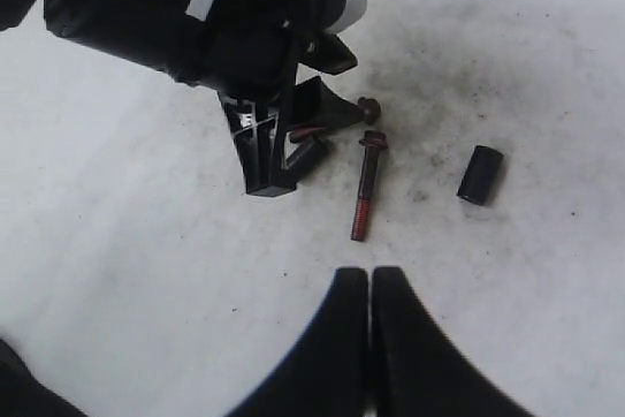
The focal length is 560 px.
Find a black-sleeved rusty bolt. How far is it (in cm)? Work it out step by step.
Location: (374, 142)
Edges: (364, 239), (375, 132)
Size in the image = sqrt((375 - 364)**2 + (239 - 132)**2) = 108 px
Physical size ~ 7.2 cm
Distance = focal length * physical size / size in the image = 560 * 7.2 / 108 = 37.3 cm
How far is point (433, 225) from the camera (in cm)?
35.7
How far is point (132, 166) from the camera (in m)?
0.492
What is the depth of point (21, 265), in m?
0.523
